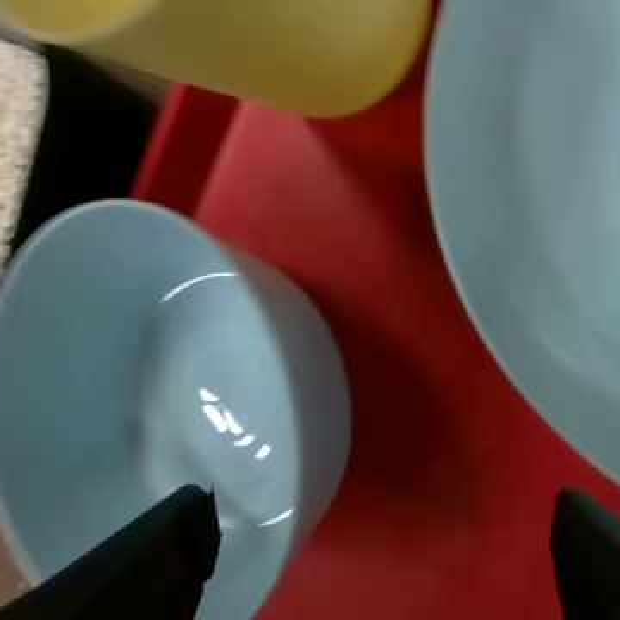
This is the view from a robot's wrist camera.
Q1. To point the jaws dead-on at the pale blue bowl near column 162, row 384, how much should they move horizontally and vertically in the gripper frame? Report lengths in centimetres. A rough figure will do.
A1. Move 8 cm left and 4 cm down.

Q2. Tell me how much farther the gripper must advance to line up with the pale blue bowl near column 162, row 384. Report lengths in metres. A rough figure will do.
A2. Estimated 0.10 m.

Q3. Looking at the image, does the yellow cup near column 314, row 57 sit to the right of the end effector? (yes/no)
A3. No

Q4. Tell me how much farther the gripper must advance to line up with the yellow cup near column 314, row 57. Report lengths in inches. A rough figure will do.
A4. Still 2 in.

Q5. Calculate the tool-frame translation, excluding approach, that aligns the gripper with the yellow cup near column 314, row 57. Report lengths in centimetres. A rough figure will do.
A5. You'd move 1 cm left and 7 cm up.

